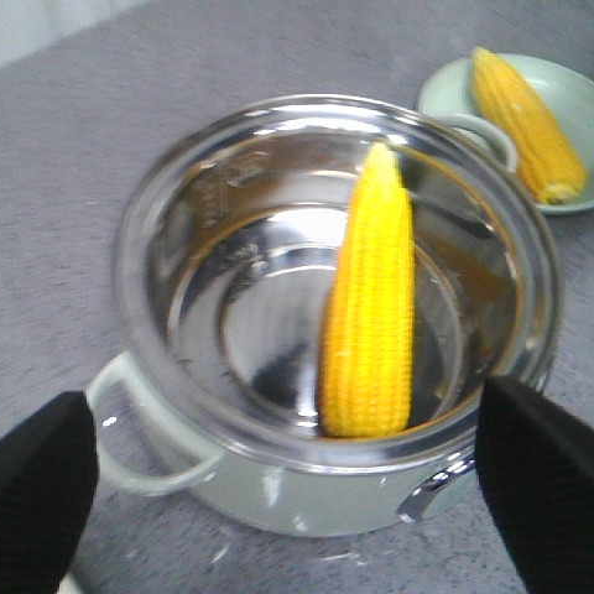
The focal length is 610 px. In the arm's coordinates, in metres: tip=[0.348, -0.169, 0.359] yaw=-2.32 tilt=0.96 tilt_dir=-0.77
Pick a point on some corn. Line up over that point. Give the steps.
Corn: at (552, 172)
Going straight down, the gripper lands at: (261, 585)
Error right in the image: about 0.226 m
Error up in the image: about 0.293 m
Image right, in the arm's axes = (cos(yaw), sin(yaw)) = (cos(-2.32), sin(-2.32)) = (-0.681, -0.732)
Image up, in the arm's axes = (-sin(yaw), cos(yaw)) = (0.732, -0.681)
Move = error right * image right + error up * image up = 0.226 * (-0.681, -0.732) + 0.293 * (0.732, -0.681) = (0.061, -0.365) m
Goal = tip + move = (0.348, -0.169) + (0.061, -0.365) = (0.409, -0.534) m
Distance to move = sqrt(0.061^2 + (-0.365)^2) = 0.370 m
Already lined up (within 0.02 m)? 0.370 >= 0.02, so no
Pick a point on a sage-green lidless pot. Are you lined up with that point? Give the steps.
Sage-green lidless pot: at (233, 225)
Going straight down, the gripper lands at: (261, 585)
Error right in the image: about -0.024 m
Error up in the image: about 0.214 m
Image right, in the arm's axes = (cos(yaw), sin(yaw)) = (cos(-2.32), sin(-2.32)) = (-0.681, -0.732)
Image up, in the arm's axes = (-sin(yaw), cos(yaw)) = (0.732, -0.681)
Move = error right * image right + error up * image up = -0.024 * (-0.681, -0.732) + 0.214 * (0.732, -0.681) = (0.173, -0.128) m
Goal = tip + move = (0.348, -0.169) + (0.173, -0.128) = (0.521, -0.297) m
Distance to move = sqrt(0.173^2 + (-0.128)^2) = 0.215 m
Lined up (within 0.02 m)? 0.215 >= 0.02, so no
